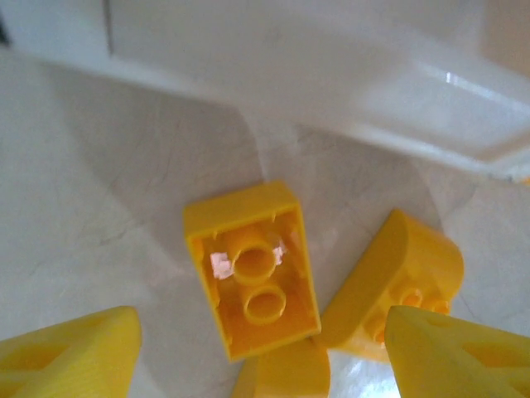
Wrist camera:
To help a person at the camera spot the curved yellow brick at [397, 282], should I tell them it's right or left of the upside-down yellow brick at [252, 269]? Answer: right
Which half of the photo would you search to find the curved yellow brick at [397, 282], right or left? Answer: right
